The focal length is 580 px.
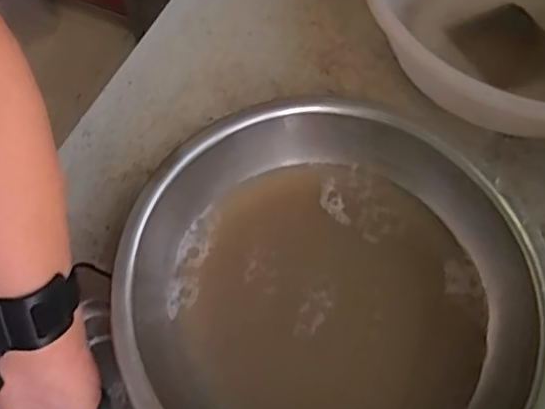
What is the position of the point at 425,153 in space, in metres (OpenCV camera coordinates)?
(0.121, -0.044, 0.474)

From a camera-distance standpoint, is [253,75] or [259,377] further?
[253,75]

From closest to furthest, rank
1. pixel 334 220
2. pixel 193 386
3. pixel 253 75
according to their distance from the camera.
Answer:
pixel 193 386, pixel 334 220, pixel 253 75

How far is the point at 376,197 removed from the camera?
499 millimetres

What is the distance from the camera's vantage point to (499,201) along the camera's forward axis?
0.444 meters

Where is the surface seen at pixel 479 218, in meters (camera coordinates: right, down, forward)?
(0.155, 0.007, 0.459)

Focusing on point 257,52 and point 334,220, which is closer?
point 334,220

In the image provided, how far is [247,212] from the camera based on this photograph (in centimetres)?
49.1

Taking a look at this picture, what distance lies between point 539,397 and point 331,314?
141 mm

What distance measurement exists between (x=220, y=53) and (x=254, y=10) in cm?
7.1

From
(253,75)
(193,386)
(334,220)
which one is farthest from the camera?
(253,75)

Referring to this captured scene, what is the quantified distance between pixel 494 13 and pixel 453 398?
0.387 meters

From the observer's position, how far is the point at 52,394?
37.8 cm

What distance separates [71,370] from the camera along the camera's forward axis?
0.379 meters

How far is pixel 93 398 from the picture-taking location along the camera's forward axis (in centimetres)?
39.5

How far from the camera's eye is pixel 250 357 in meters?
0.447

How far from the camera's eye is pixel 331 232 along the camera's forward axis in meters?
0.488

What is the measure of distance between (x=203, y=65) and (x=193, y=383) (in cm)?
31.2

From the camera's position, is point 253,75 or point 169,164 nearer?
point 169,164

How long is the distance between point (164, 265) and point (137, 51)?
0.252 metres

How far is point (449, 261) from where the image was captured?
1.566 ft

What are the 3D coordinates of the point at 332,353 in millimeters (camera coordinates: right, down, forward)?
(41, 104, 447)

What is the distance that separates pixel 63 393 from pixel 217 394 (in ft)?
0.353
